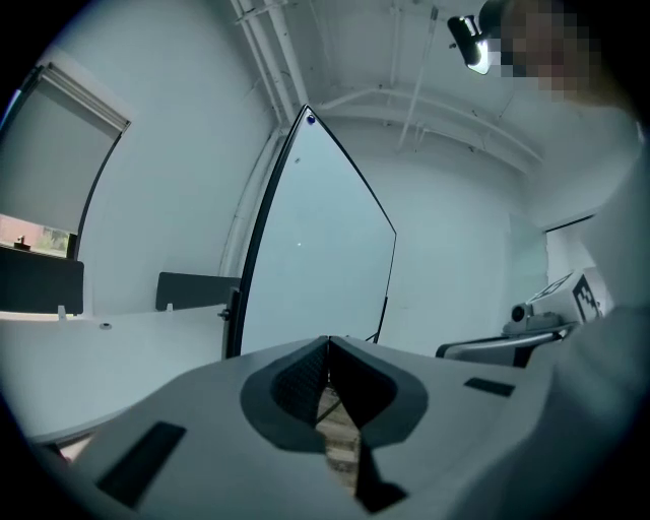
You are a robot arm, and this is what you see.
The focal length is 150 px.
the spot at pixel (460, 245)–the whiteboard near (316, 255) distance: 177 cm
line length the spot at pixel (369, 226) to the spot at pixel (403, 180): 127 cm
the whiteboard near (316, 255) depth (from camera): 47 cm
the spot at pixel (317, 272) to the spot at pixel (356, 325) straight line: 50 cm
